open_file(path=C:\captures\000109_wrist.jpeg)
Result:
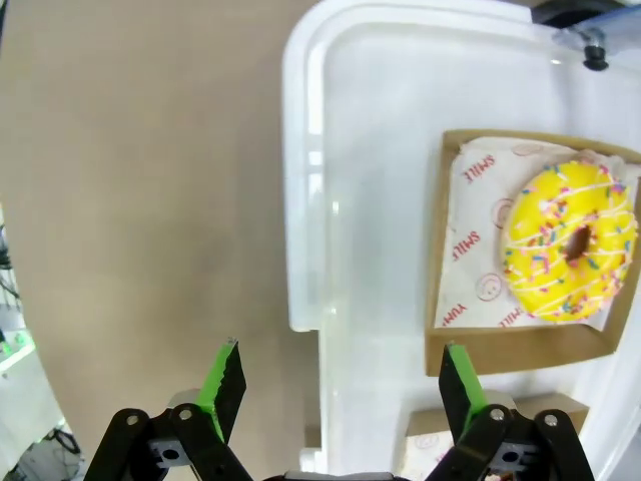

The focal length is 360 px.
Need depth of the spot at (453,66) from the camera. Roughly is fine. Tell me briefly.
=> About 17 cm from the camera.
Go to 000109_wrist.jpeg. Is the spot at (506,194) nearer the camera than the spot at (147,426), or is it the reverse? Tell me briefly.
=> Going with the spot at (147,426).
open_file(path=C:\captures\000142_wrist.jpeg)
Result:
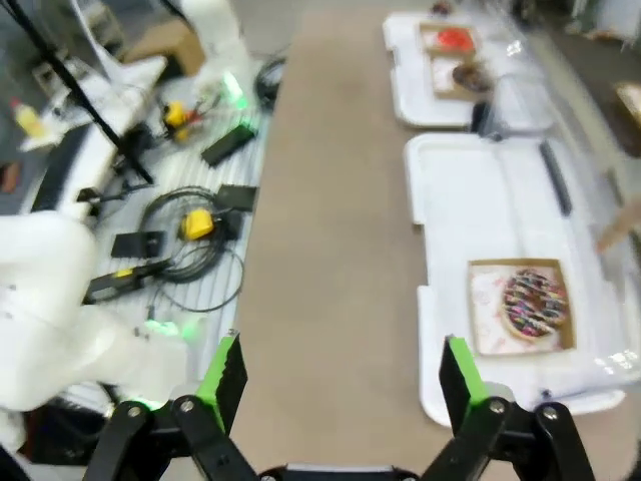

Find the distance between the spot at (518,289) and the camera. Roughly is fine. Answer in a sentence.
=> It's roughly 43 cm from the lens.
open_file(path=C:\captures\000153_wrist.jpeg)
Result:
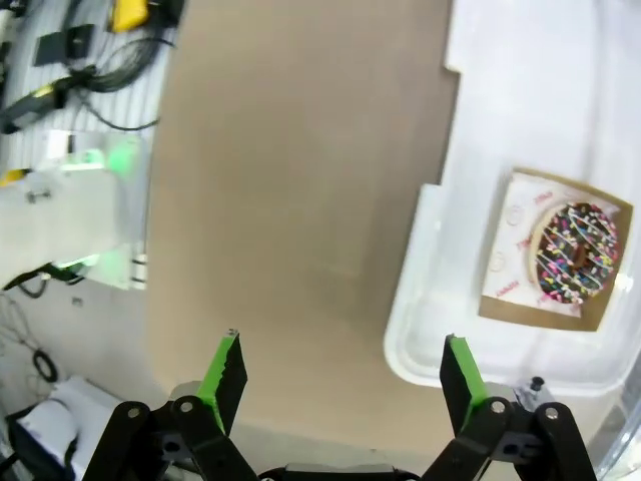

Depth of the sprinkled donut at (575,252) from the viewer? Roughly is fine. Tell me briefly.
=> Maybe 26 cm.
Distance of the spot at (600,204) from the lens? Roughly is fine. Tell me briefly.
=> About 27 cm.
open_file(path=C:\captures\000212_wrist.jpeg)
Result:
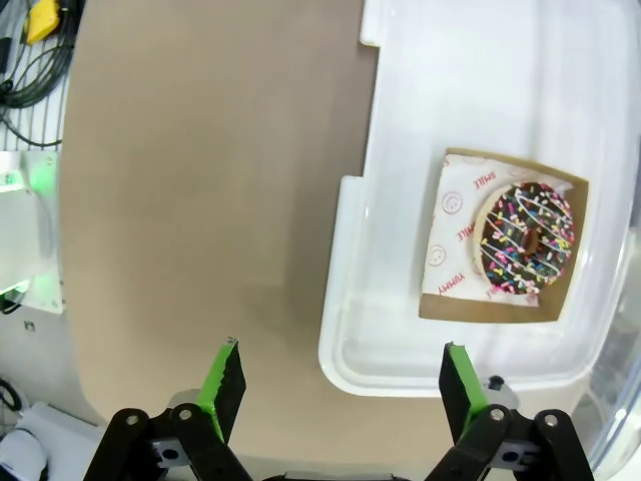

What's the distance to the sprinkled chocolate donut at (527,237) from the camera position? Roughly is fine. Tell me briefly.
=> About 25 cm.
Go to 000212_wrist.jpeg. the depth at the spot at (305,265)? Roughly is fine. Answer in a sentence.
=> Its depth is about 30 cm.
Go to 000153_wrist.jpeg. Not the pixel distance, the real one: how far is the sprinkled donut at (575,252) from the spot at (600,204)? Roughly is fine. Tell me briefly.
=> roughly 6 cm
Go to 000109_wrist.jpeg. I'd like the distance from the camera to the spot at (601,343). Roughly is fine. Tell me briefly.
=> 19 cm.
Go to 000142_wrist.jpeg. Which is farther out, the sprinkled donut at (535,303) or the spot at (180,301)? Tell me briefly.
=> the spot at (180,301)
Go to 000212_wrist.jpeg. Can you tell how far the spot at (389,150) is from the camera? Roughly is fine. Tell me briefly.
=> 27 cm, roughly.
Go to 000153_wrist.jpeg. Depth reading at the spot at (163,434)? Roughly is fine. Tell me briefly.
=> Somewhere near 9 cm.
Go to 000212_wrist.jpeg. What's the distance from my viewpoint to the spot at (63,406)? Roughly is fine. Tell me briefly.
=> 138 cm, roughly.
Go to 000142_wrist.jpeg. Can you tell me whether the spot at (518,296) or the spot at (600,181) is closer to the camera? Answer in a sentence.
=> The closer one is the spot at (518,296).
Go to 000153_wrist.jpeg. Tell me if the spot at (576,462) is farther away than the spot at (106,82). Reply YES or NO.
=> NO
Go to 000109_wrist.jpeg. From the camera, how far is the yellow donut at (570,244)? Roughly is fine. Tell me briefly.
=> Roughly 18 cm.
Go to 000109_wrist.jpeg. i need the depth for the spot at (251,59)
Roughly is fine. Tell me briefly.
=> Depth: 19 cm.
